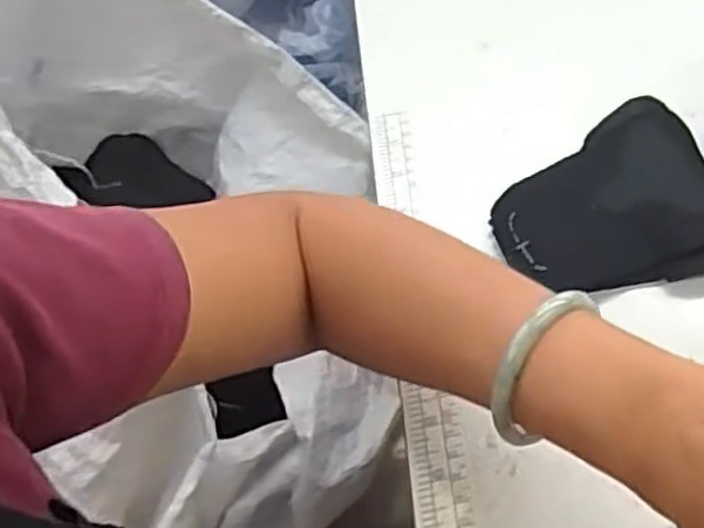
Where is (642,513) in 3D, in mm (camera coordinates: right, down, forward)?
(131, 112, 348)

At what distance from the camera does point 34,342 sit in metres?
0.26

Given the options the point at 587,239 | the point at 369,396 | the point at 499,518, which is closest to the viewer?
the point at 499,518

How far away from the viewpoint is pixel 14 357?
9.93 inches

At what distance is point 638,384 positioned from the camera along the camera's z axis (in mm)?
249

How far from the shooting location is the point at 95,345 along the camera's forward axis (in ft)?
0.92

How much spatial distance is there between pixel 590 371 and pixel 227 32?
557 millimetres

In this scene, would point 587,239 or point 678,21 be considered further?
point 678,21

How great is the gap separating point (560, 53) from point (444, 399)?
377mm

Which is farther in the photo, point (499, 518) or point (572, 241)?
point (572, 241)

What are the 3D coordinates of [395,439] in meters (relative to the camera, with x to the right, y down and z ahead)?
(0.034, 0.122, 0.577)

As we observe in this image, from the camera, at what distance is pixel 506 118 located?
0.68 metres

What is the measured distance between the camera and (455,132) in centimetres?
68.8

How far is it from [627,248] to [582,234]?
0.99 inches

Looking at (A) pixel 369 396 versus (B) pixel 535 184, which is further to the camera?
(A) pixel 369 396

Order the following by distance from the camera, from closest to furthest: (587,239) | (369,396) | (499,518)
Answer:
(499,518)
(587,239)
(369,396)

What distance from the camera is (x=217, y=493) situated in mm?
569

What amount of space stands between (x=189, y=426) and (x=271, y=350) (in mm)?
183

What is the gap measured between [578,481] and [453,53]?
39.8 cm

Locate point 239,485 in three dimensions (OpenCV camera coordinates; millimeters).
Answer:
(-69, 145, 575)

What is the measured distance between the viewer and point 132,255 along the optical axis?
29.3 cm

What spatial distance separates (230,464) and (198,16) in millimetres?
392

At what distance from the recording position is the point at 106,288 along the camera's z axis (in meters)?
0.28
